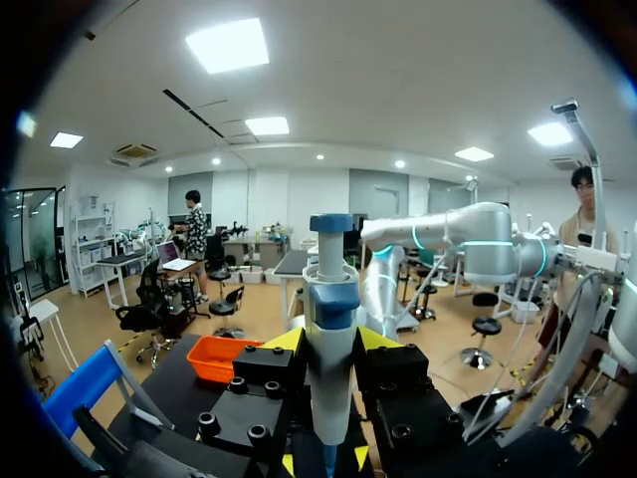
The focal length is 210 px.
Question: Tell me the distance from the camera to the pipette near (331, 382).
Answer: 0.09 m

Question: Does the gap between the lens and the spot at (269, 331) exceed 0.9 m?
Answer: Yes

Question: What's the spatial distance between the pipette near (331, 382) and the spot at (418, 169)?
Answer: 5.62 m

